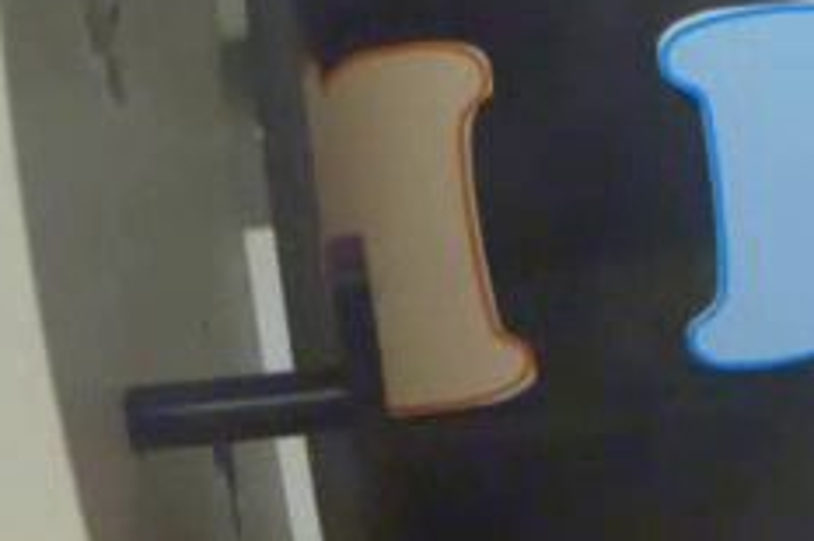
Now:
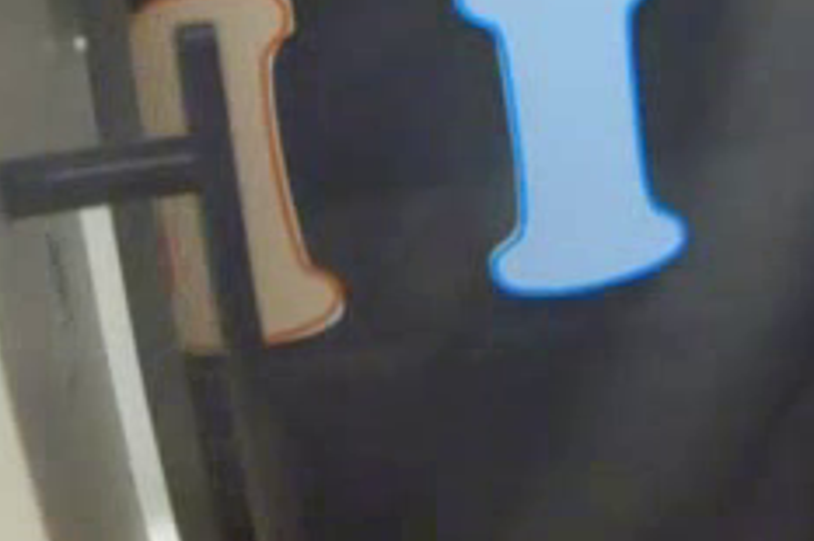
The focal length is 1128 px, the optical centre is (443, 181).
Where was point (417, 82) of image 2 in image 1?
[620, 147]
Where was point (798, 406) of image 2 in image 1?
out of view
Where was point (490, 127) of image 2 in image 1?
[693, 194]
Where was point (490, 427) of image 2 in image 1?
[681, 498]
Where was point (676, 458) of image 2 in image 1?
out of view
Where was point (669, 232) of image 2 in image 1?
out of view
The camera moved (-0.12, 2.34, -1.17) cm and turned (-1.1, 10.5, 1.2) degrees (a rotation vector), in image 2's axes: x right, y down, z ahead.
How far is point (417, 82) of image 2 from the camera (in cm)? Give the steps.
Match in image 1: (620, 147)
Lens distortion: too large to triangulate
Estimated depth ~ 51.0 cm
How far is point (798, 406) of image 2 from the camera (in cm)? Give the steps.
Match in image 1: out of view, so can't triangulate
Estimated depth ~ 56.1 cm
